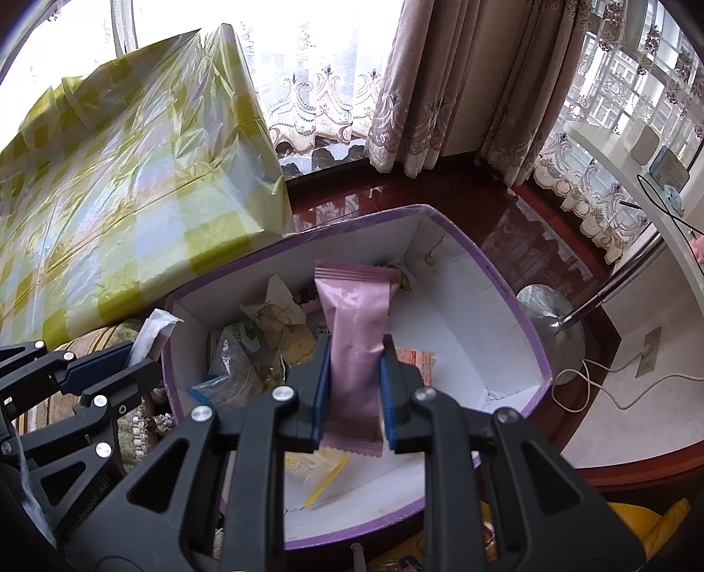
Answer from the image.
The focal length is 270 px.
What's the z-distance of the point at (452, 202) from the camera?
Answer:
That's 1.323 metres.
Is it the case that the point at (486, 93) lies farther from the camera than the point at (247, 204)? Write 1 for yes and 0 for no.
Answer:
1
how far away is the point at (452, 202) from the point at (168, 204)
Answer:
~1.334 metres
